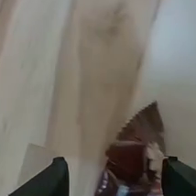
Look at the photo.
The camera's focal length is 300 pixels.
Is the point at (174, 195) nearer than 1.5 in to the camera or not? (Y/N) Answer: N
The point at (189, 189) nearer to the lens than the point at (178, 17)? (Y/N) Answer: Y
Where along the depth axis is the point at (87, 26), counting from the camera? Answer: 5.7 in
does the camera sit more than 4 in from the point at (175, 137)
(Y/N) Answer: Y
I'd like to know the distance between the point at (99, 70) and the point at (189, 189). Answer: 3.1 in
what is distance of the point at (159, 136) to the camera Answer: 5.7 in
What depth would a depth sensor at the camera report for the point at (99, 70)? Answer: 5.8 in
